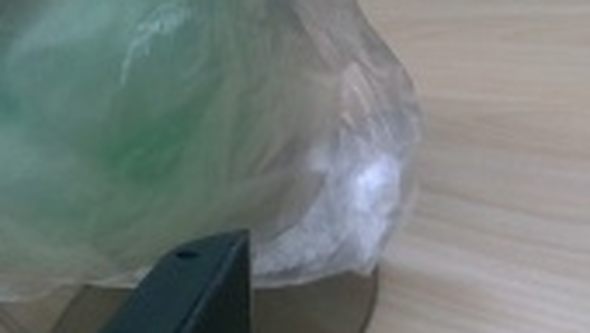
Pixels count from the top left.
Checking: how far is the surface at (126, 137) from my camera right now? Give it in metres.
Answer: The depth is 0.185 m.
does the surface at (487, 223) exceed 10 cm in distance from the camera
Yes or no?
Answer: yes
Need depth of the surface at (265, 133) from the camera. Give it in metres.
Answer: About 0.206 m.
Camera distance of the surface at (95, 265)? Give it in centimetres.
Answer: 20.4 cm or so.
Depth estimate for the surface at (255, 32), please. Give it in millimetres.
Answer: Approximately 196 mm.
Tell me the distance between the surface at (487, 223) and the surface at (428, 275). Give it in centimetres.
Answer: Roughly 3.2 cm.
